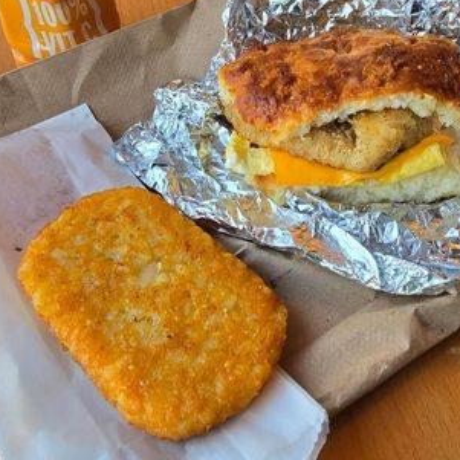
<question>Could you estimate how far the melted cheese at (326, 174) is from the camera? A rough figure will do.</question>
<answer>0.40 m</answer>
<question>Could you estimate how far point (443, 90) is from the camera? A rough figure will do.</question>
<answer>0.41 m</answer>
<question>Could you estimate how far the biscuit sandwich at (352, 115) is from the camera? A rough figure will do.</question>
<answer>0.41 m</answer>
